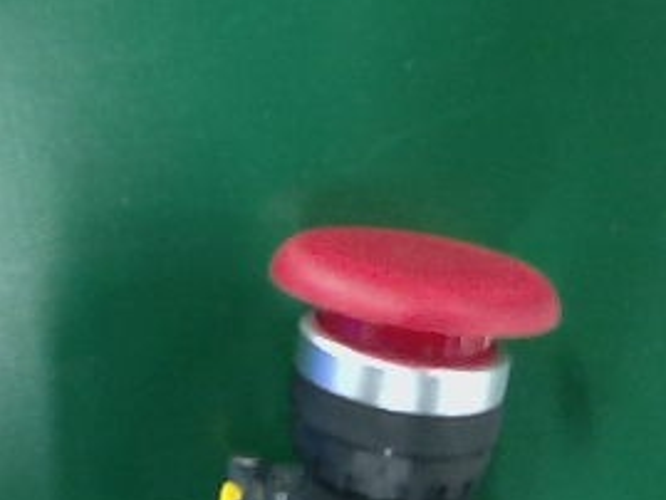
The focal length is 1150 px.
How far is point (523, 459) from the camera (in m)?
0.177
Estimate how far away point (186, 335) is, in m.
0.174
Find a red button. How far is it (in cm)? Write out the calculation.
Location: (399, 295)
Opposite edges: (270, 269), (555, 326)
Apparent size = √((555 - 270)² + (326 - 269)²) = 291 px
Physical size ≈ 4.1 cm
Distance from the camera = focal length × physical size / apparent size = 1150 × 4.1 / 291 = 16.2 cm
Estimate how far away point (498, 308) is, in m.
0.156
